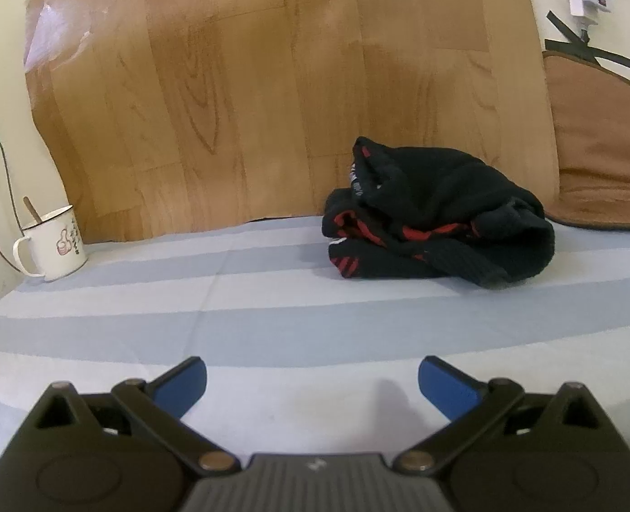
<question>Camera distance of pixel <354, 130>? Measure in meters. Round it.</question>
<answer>It's 0.43 meters away.</answer>
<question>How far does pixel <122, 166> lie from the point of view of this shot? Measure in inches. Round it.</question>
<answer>That's 17 inches.</answer>
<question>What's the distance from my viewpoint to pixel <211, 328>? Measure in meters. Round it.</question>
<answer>Around 0.25 meters.</answer>
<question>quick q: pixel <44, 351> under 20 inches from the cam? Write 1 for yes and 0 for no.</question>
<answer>1</answer>
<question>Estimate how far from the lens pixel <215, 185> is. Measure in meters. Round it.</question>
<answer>It's roughly 0.46 meters from the lens.</answer>
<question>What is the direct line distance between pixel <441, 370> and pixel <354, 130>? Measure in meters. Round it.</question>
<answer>Close to 0.38 meters.</answer>
